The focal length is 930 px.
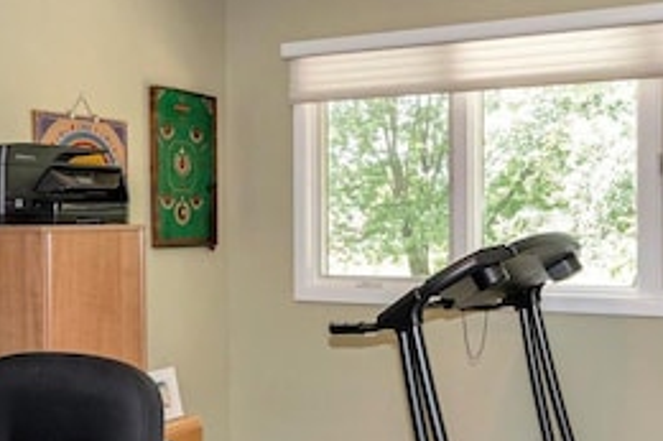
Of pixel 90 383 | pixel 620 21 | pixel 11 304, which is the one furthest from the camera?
pixel 620 21

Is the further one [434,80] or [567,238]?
[434,80]

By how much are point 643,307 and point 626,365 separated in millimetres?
230

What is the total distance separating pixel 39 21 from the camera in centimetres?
339

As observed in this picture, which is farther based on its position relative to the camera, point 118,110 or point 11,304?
point 118,110

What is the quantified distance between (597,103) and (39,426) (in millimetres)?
2364

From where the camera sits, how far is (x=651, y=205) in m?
3.36

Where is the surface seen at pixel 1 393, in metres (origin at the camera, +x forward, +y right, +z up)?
(2.10, -0.73, -0.39)

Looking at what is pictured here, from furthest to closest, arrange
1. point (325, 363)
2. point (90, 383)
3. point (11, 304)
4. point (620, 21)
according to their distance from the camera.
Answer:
point (325, 363), point (620, 21), point (11, 304), point (90, 383)

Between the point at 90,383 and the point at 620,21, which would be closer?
the point at 90,383

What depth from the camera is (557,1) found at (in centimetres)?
351

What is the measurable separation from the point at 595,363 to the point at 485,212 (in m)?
0.75

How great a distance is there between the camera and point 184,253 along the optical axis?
4025 millimetres

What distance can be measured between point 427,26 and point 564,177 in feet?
2.74

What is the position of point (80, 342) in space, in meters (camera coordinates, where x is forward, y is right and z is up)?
(2.83, -0.75, -0.37)

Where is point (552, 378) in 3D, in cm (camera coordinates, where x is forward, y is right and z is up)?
(325, 79, -56)

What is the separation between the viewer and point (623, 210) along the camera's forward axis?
135 inches

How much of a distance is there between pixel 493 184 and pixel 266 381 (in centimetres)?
136

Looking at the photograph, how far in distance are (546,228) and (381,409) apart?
3.37 feet

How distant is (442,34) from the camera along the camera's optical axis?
146 inches

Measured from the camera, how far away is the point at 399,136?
12.9 ft

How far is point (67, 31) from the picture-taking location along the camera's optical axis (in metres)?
3.50

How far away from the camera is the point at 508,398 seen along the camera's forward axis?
3.58m
